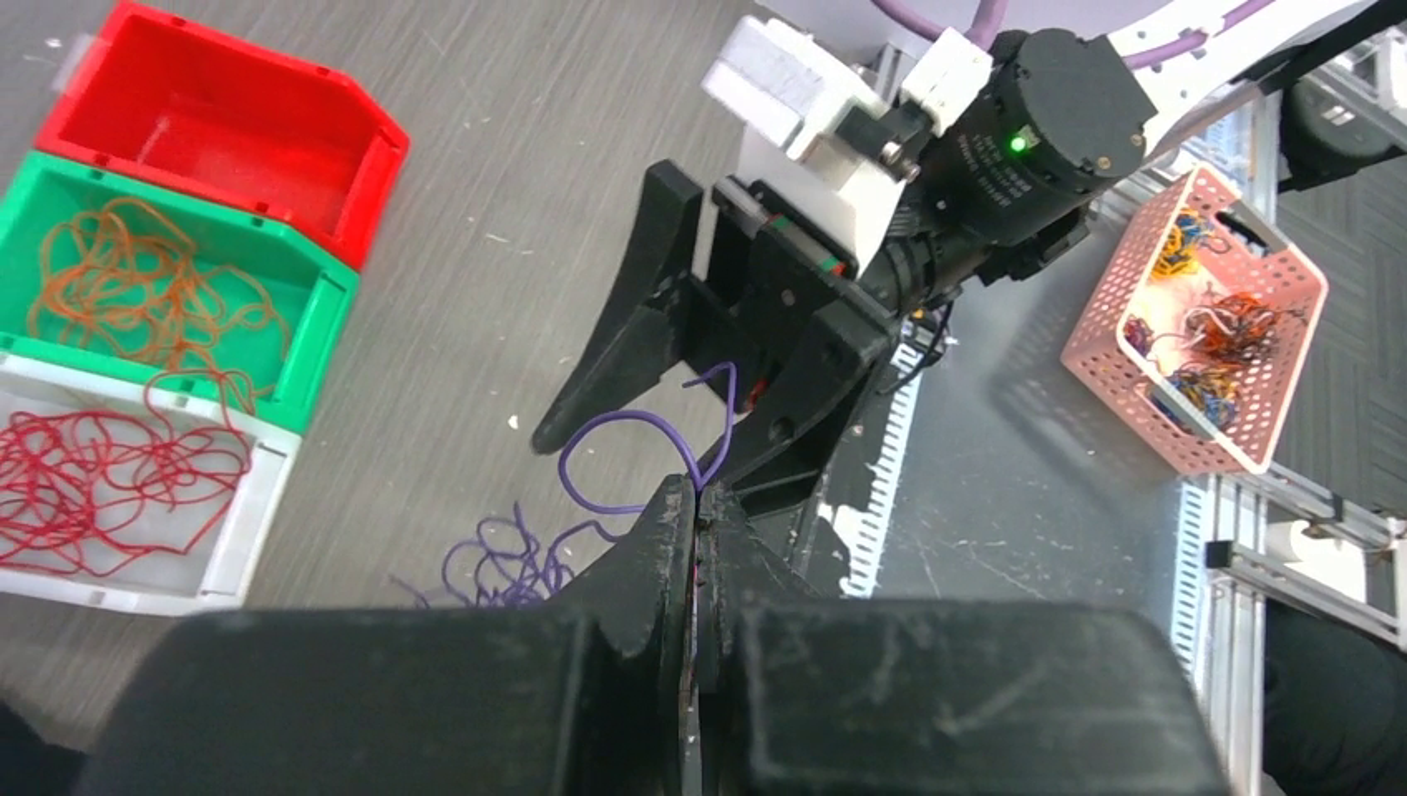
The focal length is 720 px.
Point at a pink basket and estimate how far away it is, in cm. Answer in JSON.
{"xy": [1276, 277], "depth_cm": 80.9}
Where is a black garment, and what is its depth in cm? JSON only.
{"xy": [1336, 675], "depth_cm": 73.5}
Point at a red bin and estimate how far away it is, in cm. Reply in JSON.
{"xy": [203, 115], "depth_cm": 52.8}
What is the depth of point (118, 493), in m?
0.45
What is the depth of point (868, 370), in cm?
22.7
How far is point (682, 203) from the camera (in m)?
0.24
